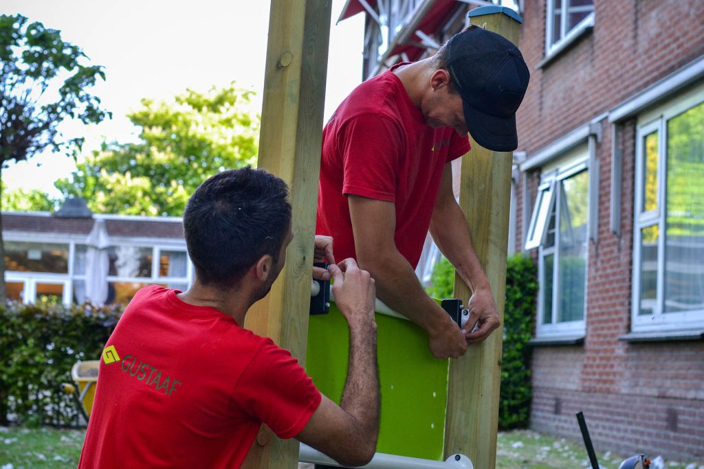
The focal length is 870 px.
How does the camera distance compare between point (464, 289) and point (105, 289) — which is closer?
point (464, 289)

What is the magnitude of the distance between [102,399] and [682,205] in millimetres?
7309

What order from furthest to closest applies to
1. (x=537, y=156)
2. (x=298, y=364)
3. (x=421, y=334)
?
1. (x=537, y=156)
2. (x=421, y=334)
3. (x=298, y=364)

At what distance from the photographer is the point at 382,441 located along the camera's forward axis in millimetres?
2471

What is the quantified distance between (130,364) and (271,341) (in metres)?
0.34

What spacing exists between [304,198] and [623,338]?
7553 millimetres

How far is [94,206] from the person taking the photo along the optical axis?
3956cm

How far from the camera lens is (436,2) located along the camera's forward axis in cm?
1525

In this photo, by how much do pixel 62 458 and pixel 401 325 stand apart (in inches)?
239

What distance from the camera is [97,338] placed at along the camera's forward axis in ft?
37.6

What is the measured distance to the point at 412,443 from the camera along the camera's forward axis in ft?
8.47

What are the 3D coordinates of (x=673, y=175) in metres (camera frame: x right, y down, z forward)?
(3.12, -0.57, 8.41)

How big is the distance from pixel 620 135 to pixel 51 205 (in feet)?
139

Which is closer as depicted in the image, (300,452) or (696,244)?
(300,452)

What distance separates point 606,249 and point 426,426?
7.59 m

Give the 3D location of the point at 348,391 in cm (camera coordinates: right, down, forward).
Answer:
(-1, 37, 203)

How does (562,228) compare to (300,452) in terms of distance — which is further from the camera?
(562,228)

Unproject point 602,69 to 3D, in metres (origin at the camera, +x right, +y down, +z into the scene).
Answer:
(2.87, -1.89, 9.95)

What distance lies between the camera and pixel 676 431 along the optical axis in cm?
803

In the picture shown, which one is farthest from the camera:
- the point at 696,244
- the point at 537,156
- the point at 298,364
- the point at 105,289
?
the point at 105,289

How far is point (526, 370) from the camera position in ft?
38.7

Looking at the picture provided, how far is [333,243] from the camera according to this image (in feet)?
8.70

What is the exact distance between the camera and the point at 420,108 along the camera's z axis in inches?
102
